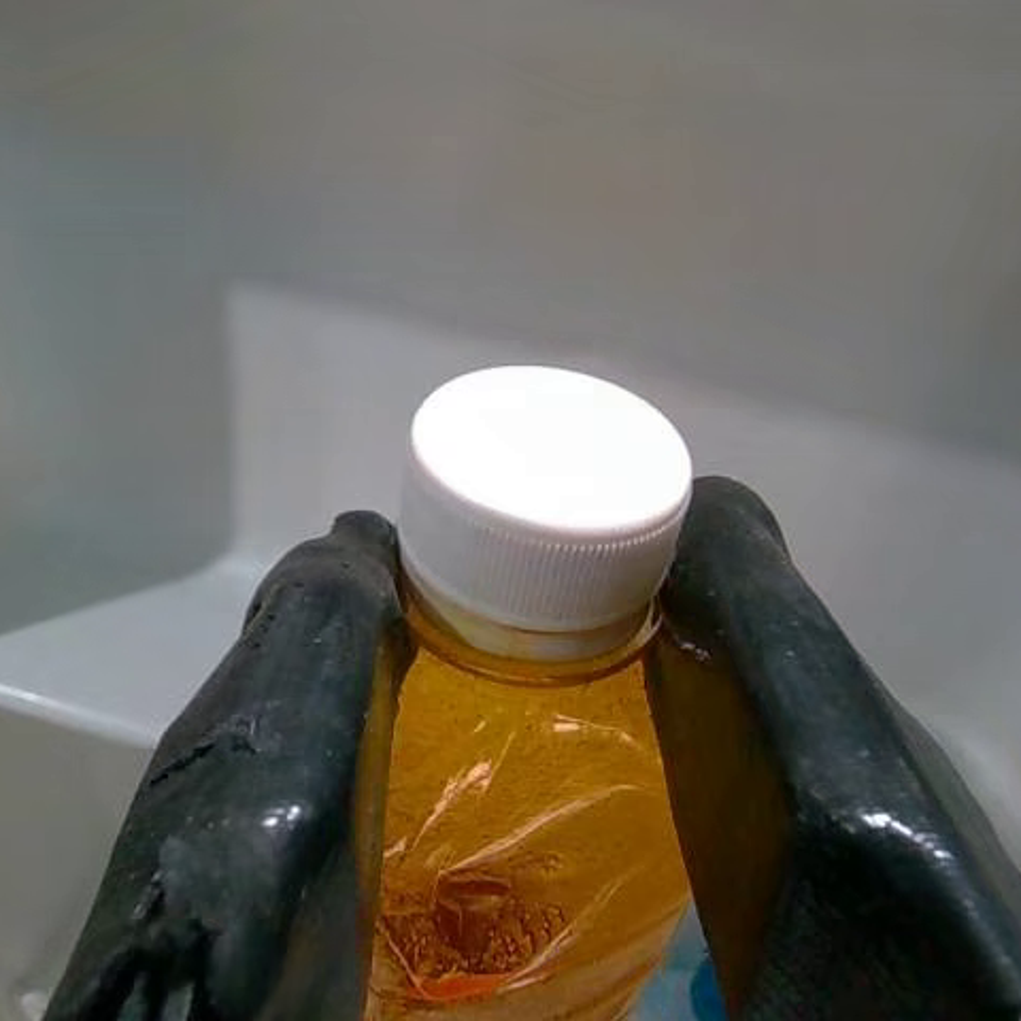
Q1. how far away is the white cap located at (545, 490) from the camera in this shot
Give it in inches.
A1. 3.0

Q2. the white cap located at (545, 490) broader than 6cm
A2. Nope

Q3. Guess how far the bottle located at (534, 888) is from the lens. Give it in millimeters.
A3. 104

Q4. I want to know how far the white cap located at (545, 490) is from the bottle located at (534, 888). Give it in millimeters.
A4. 56

